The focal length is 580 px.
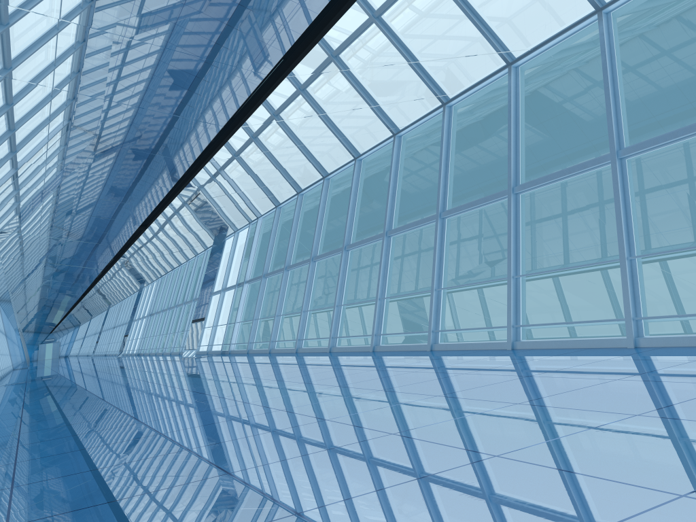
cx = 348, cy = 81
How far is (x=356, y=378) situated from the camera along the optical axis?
683 cm

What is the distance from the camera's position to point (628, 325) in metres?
6.47

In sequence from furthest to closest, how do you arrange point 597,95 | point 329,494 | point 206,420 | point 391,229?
point 597,95
point 391,229
point 206,420
point 329,494

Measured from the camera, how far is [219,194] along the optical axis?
14155mm

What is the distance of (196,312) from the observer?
21248 mm

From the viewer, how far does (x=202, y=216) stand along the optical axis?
16.8 m

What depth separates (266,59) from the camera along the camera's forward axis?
679 centimetres

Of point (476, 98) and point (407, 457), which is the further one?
point (476, 98)

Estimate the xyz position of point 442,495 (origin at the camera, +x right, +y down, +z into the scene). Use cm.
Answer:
(37, 162, 225)

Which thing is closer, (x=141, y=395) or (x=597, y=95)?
(x=141, y=395)

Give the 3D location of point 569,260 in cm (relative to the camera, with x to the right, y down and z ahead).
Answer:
(1823, 1470, 4727)

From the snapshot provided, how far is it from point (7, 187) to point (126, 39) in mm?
8302

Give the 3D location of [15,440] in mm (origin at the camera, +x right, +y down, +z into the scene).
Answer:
(-3039, 3281, 5268)

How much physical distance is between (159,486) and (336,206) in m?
36.7

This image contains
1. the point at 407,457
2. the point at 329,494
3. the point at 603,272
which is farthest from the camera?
the point at 603,272

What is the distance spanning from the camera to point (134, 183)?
463 inches

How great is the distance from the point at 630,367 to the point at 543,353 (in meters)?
2.21

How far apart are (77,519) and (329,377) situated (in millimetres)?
5182

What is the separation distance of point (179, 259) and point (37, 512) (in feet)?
92.0

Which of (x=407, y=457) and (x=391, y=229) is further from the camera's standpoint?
(x=391, y=229)

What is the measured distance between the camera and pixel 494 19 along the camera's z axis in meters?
7.54

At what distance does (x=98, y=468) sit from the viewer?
356 cm

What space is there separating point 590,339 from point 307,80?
471 centimetres
